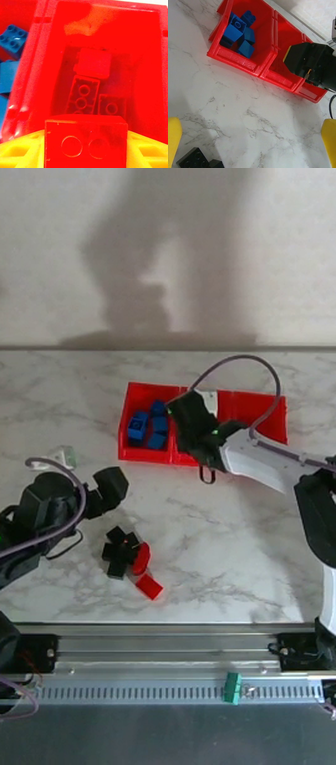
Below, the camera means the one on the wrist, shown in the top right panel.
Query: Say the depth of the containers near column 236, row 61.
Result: About 28.6 centimetres.
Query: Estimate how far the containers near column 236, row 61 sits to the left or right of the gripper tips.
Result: 3.2 centimetres left, approximately.
